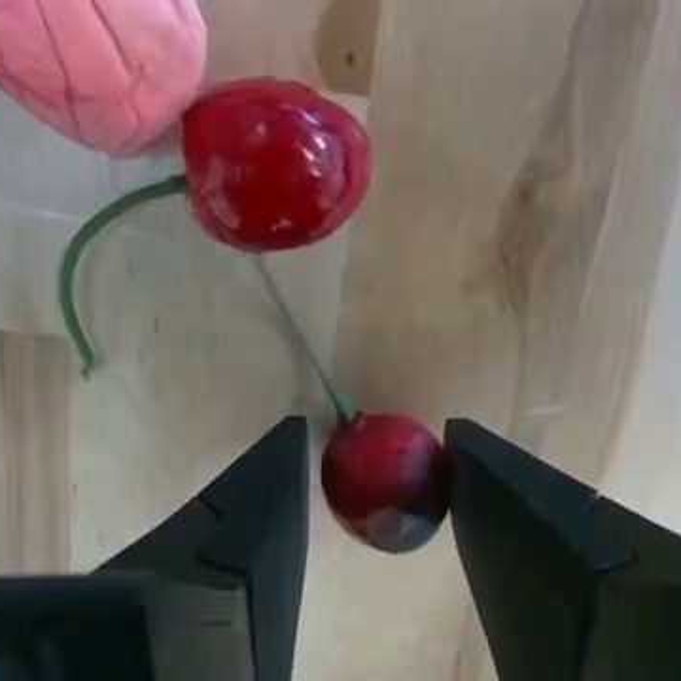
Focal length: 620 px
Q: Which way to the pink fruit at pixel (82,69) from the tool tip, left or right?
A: left
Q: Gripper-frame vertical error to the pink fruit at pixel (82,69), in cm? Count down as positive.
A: -6
